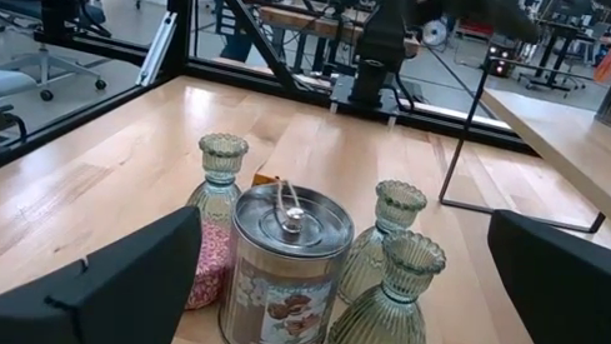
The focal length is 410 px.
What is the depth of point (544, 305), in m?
0.09
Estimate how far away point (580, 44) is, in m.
3.35
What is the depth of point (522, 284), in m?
0.09
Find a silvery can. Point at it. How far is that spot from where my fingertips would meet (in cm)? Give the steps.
Where the fingertips would meet: at (350, 229), depth ≈ 10.9 cm
Silvery can: at (293, 230), depth ≈ 23.0 cm
Forward = object depth − fingertip depth = 23.0 − 10.9 = 12.1 cm
Right of the fingertips ≈ -2.1 cm
Down from the fingertips ≈ 2.1 cm
Distance = √(forward² + right² + down²) = √(12.1² + (-2.1)² + 2.1²) = 12.5 cm
